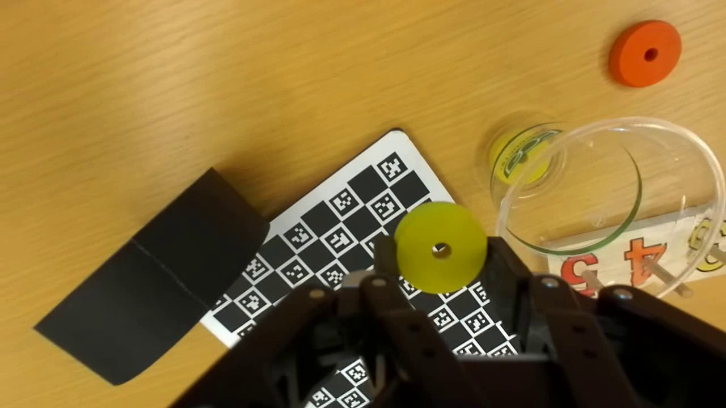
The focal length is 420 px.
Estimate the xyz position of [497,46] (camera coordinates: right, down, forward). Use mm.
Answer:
(80, -97, 251)

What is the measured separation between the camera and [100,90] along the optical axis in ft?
0.855

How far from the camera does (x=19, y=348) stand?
0.341 meters

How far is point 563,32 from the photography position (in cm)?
24.8

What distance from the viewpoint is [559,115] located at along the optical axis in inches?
10.50

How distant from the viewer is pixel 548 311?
10.5 centimetres

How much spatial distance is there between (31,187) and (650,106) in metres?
0.414

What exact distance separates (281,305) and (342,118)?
17.6 centimetres

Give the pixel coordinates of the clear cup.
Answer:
(641, 121)

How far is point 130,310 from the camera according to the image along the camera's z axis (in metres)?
0.187

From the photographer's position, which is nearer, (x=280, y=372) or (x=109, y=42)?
(x=280, y=372)

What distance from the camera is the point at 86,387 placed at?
35.8 cm

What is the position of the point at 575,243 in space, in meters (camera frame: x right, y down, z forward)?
(0.147, 0.026, 0.291)

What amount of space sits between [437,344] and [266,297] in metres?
0.231

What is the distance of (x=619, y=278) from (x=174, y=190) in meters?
0.321

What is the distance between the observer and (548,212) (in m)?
0.292

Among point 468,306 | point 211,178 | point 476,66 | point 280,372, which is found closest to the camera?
point 280,372

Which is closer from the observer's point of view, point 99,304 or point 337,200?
point 99,304
